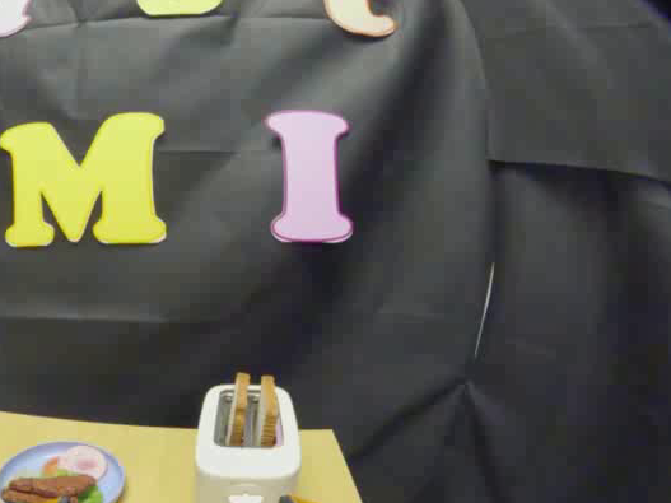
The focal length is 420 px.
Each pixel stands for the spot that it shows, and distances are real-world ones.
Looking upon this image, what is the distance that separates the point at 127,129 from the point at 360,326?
2.238 ft

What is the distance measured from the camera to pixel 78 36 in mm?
701

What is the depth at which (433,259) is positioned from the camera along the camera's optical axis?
3.075 ft

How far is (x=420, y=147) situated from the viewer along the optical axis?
92.4 cm

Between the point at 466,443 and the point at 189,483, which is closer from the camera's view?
the point at 189,483

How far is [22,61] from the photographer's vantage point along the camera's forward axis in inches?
26.12

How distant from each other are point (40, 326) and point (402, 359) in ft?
2.684

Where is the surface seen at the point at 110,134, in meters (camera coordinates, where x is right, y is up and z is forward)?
(-0.427, 0.297, 0.737)

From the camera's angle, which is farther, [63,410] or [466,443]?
[466,443]

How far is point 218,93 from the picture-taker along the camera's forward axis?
2.619 feet

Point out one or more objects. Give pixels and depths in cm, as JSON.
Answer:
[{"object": "white toaster", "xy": [247, 466], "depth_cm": 34.6}]

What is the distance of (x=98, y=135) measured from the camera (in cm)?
72.9

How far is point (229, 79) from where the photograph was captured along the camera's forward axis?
0.804 m

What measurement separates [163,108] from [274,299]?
51.1cm

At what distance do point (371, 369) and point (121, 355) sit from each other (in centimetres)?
55.5

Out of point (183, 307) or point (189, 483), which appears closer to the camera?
point (189, 483)

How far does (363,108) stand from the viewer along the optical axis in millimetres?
876

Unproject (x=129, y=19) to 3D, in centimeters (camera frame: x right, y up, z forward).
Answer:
(-38.2, 63.7, 73.2)
